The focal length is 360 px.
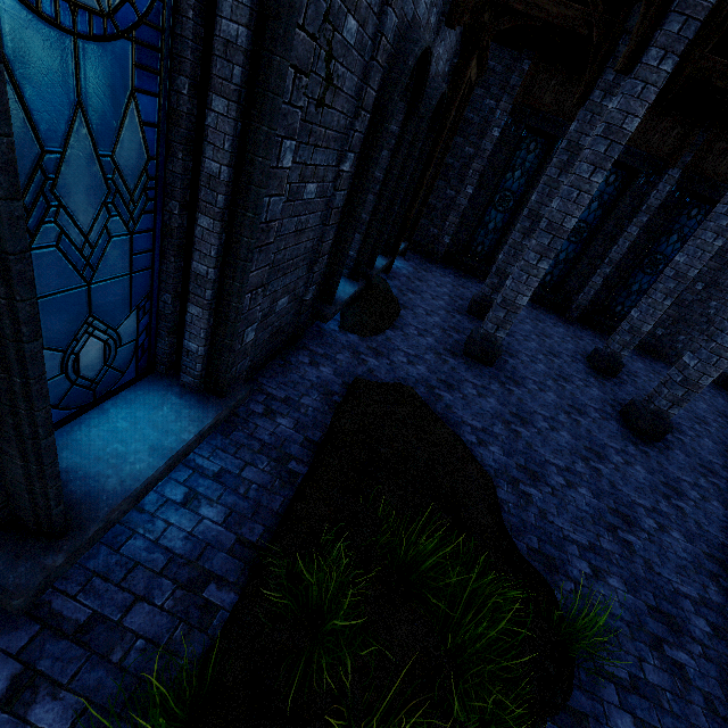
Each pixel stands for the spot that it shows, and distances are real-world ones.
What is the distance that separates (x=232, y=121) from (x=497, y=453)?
17.7ft

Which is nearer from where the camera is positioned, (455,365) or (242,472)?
(242,472)

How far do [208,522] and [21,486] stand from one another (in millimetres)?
1599

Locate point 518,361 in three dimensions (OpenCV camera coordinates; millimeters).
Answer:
(3917, -72, 9250)

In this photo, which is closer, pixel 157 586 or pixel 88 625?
pixel 88 625

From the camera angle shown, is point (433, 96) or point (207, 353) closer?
point (207, 353)

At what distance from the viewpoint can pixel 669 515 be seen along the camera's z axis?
5945 mm

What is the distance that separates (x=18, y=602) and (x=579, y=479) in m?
6.71

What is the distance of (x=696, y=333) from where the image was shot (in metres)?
13.9

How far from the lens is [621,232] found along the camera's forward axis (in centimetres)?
1331

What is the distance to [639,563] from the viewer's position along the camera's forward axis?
4816 millimetres

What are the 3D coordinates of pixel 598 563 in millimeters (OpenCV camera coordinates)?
(2947, 2504, 4566)

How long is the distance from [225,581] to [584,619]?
12.1 feet

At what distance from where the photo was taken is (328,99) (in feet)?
12.1

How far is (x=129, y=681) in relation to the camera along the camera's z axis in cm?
235

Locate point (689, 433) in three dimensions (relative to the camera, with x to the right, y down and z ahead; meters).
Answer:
(8.24, 1.77, 9.20)

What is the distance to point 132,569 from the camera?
2850 millimetres

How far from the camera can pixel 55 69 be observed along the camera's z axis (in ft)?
5.91

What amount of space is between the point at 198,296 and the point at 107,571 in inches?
89.2

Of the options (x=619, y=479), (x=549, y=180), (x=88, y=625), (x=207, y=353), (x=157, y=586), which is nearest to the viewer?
(x=88, y=625)

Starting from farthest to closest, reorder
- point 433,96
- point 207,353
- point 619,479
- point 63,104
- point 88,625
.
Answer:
point 433,96 > point 619,479 > point 207,353 > point 88,625 > point 63,104

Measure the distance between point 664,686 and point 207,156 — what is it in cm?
623

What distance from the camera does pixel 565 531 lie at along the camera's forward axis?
4.83 meters
